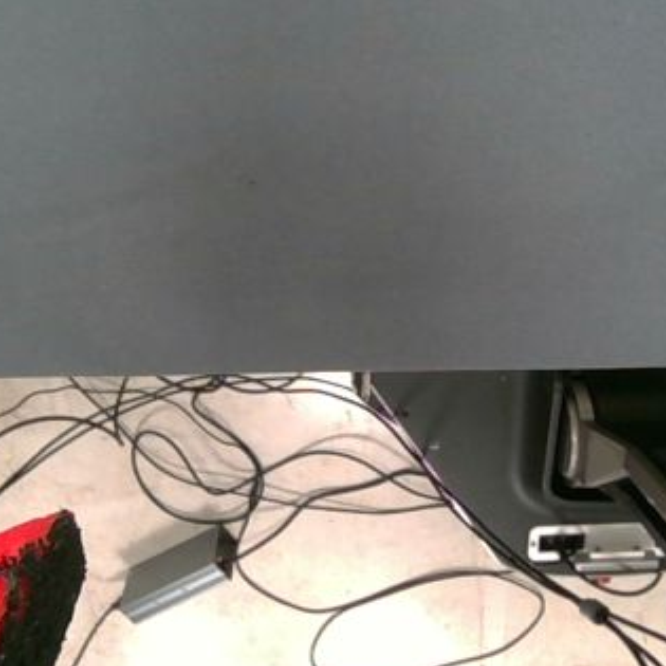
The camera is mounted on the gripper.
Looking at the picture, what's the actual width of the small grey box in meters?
About 0.09 meters.
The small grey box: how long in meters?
About 0.21 meters.
